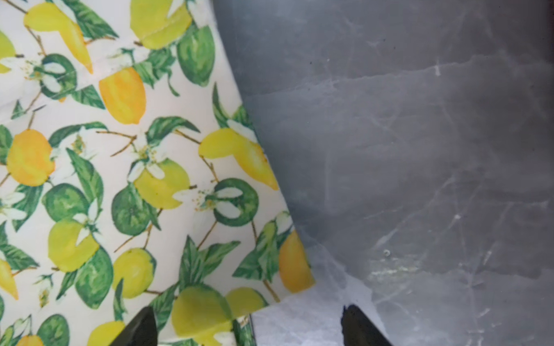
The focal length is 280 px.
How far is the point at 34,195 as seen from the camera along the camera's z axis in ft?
0.384

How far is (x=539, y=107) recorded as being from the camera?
0.116 metres

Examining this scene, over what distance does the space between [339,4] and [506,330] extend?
14.0 cm

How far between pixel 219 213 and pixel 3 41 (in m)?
0.116

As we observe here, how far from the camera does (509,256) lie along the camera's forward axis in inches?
4.66

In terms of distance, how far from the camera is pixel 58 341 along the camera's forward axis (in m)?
0.117

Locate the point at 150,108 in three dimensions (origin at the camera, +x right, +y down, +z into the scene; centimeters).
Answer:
(-5.4, -2.6, 11.1)

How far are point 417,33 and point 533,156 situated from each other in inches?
2.47

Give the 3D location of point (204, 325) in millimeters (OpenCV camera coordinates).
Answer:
(-30, 57, 110)

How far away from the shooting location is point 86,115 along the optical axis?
0.371 ft

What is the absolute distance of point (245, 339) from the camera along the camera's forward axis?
0.124 m

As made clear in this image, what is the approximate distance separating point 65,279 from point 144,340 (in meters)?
0.067

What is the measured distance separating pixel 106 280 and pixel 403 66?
15.3 centimetres

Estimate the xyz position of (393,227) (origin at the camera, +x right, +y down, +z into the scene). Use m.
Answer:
(0.048, 0.021, 0.121)

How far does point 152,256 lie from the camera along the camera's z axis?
114mm

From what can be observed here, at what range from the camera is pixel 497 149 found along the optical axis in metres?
0.117

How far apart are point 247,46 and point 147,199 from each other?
0.255 feet

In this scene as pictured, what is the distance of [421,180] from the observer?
120mm
